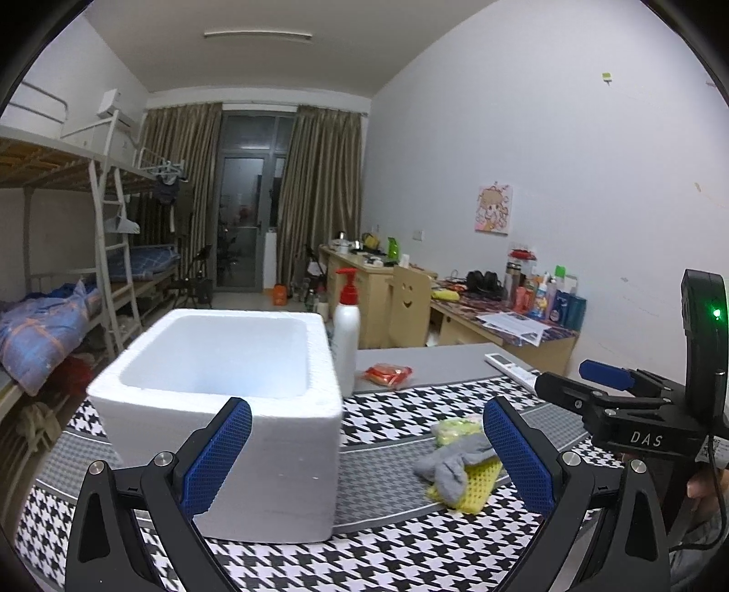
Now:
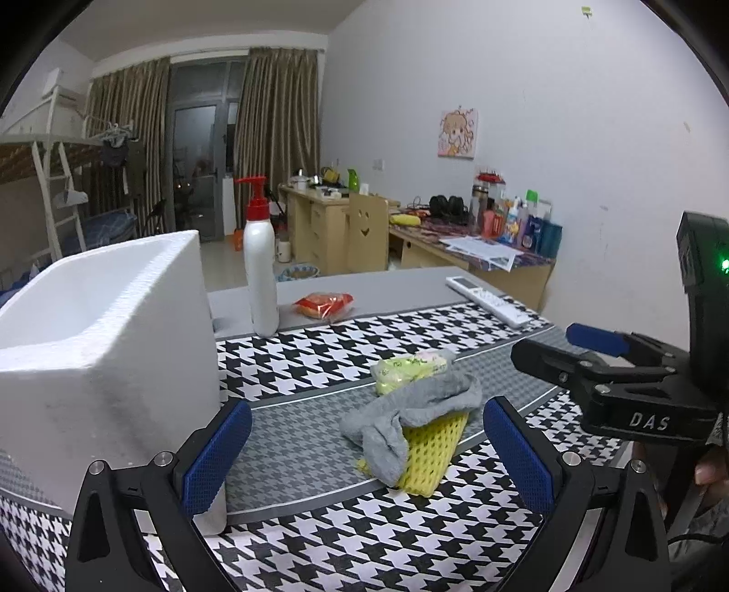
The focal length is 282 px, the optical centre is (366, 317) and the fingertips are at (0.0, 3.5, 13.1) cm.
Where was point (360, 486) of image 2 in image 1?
[429, 507]
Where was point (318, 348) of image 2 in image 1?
[387, 410]
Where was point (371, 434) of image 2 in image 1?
[442, 468]
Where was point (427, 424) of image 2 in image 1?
[478, 464]
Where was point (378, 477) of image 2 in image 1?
[445, 498]
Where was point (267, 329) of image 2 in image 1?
[346, 392]
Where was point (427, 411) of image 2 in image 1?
[478, 455]
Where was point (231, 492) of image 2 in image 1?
[333, 512]
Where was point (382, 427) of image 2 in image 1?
[450, 464]
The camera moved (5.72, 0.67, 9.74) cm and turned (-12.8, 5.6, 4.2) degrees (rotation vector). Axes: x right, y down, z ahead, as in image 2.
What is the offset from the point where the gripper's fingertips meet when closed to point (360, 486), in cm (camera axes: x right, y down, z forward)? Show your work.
In image 1: (429, 507)
Lens distortion: too large to triangulate
Depth ≈ 18.9 cm
Right of the camera ≈ -0.5 cm
Down from the camera ≈ 13.1 cm
Offset = (right, down, depth) - fingertips = (-0.5, 13.1, 18.9) - (0.0, 3.5, 13.1) = (-0.5, 9.6, 5.8) cm
Is that point where the fingertips would close? no
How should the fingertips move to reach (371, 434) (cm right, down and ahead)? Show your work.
In image 1: (442, 468)
Lens distortion: too large to triangulate
Depth ≈ 18.8 cm
Right of the camera ≈ 0.4 cm
Down from the camera ≈ 8.3 cm
Offset = (right, down, depth) - fingertips = (0.4, 8.3, 18.8) - (0.0, 3.5, 13.1) = (0.4, 4.8, 5.7) cm
Is that point where the fingertips would close? no
